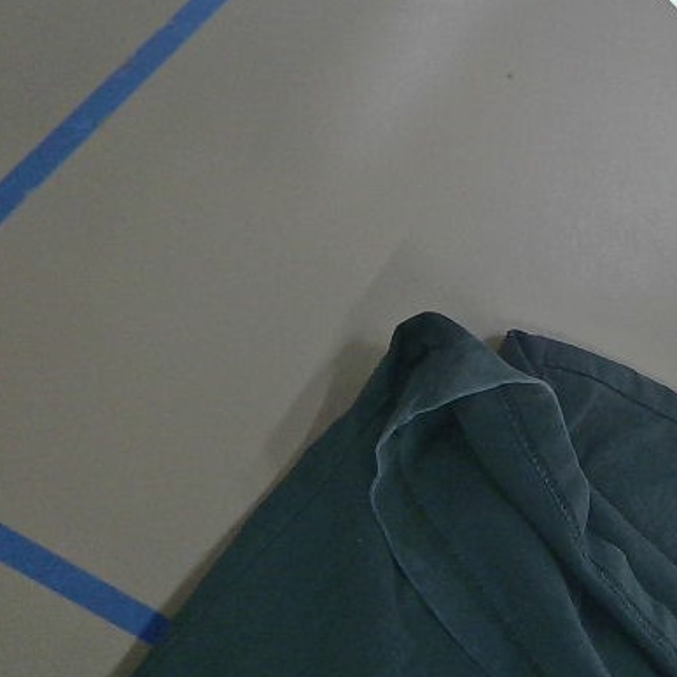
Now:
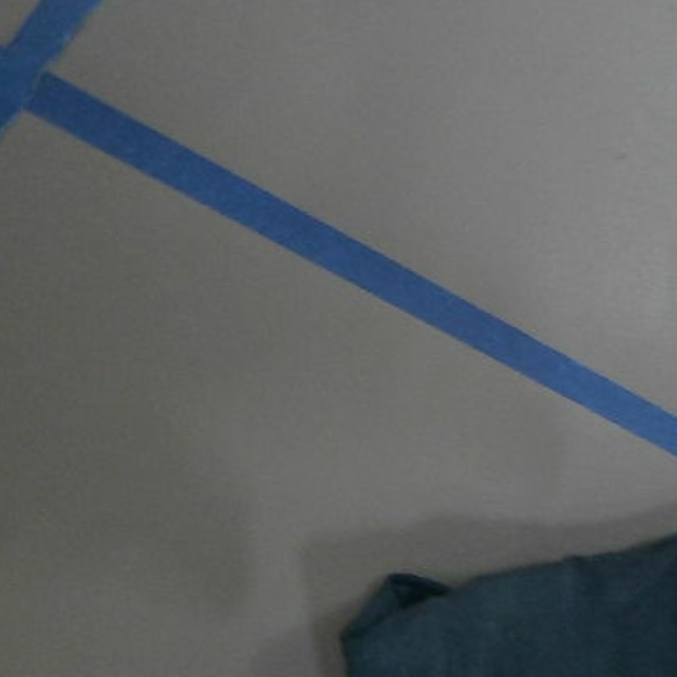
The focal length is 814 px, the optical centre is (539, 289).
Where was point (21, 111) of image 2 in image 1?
out of view
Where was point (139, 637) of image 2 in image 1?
out of view
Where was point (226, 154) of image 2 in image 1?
out of view
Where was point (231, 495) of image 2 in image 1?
out of view
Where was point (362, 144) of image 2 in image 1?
[52, 462]
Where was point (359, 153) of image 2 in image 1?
[48, 469]
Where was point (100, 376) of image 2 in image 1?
out of view
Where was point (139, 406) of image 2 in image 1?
out of view
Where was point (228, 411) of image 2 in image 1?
out of view
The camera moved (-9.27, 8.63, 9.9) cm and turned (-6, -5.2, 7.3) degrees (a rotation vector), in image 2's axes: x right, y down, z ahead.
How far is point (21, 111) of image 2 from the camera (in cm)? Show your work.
In image 1: out of view, so can't triangulate
Estimated depth: about 17.8 cm
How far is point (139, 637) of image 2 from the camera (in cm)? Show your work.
In image 1: out of view, so can't triangulate
Estimated depth: about 17.1 cm
